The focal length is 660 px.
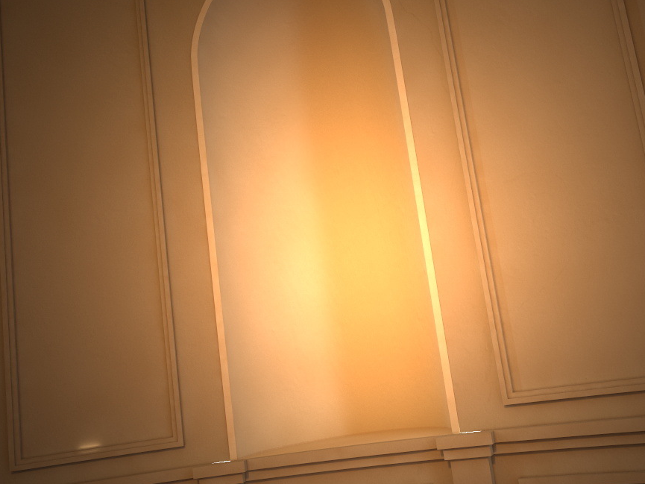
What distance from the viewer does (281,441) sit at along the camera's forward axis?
9.86ft

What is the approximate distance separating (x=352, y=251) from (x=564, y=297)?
1.17 metres

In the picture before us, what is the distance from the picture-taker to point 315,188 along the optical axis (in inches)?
132

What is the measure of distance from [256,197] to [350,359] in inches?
35.7

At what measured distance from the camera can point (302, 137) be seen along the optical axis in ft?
11.2

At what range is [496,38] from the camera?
8.56 ft

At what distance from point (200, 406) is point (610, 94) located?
79.9 inches

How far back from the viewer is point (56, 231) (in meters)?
3.00

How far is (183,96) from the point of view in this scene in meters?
3.09

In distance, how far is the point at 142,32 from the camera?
124 inches

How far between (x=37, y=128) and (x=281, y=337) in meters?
1.45

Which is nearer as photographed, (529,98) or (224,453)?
(529,98)

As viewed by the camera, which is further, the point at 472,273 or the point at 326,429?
the point at 326,429

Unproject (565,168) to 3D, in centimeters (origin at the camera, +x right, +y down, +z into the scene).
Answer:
(90, -27, 240)

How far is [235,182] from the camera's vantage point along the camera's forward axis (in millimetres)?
3186

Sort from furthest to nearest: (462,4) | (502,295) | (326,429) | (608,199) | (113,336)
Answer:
(326,429) > (113,336) > (462,4) > (502,295) > (608,199)

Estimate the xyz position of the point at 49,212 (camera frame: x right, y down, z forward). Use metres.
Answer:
(-1.20, -0.13, 3.02)

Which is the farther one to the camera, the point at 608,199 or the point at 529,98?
the point at 529,98

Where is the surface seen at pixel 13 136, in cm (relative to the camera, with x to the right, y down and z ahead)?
(-138, -47, 308)

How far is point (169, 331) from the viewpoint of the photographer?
2.87 meters

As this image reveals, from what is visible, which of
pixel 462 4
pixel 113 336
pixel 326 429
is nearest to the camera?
pixel 462 4

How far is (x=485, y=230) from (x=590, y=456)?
0.91m

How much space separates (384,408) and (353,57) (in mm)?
1733
